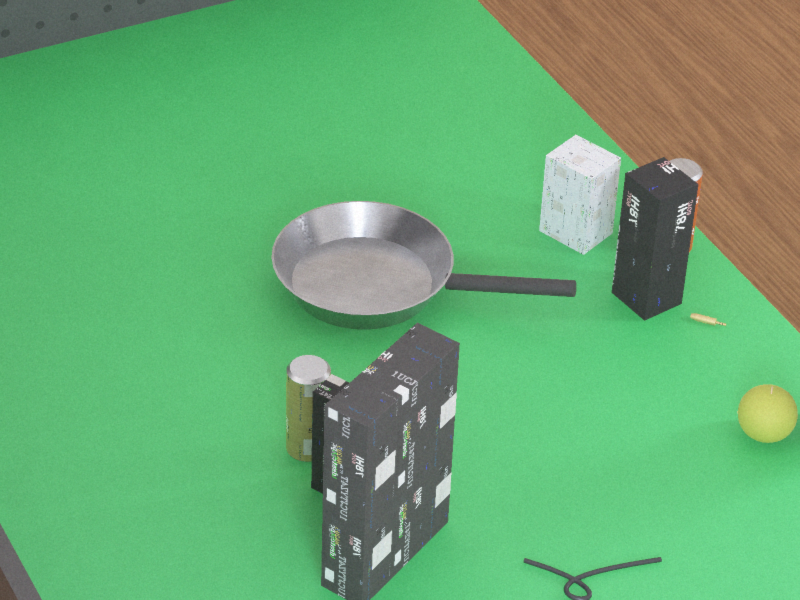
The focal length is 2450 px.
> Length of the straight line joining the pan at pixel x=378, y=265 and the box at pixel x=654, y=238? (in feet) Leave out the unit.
1.3
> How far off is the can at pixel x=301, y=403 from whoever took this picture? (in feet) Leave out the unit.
9.6
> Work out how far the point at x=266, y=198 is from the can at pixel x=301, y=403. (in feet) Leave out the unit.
1.8
